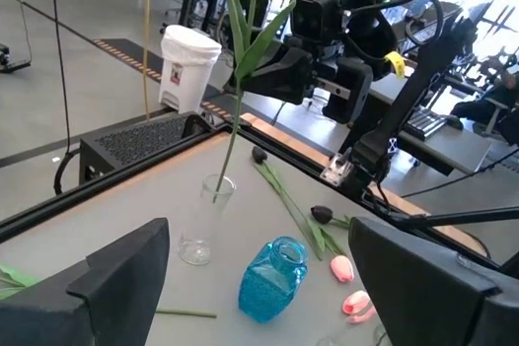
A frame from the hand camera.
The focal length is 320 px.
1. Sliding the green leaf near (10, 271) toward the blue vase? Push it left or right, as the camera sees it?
Right.
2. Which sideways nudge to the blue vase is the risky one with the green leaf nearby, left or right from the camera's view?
Left.
